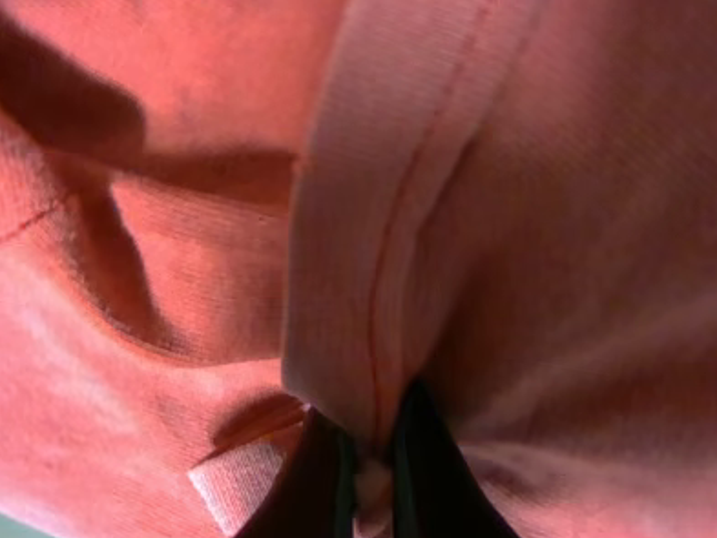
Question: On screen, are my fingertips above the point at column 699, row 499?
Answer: Yes.

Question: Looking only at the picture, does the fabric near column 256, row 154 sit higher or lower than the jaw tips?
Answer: In the picture, the fabric near column 256, row 154 appears higher than the jaw tips.

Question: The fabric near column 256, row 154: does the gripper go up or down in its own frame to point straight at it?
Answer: Go up.

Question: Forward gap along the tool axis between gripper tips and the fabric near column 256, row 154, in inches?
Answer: Looks like 0.4 inches.

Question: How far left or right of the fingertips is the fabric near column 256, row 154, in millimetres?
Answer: Maybe 17 millimetres left.

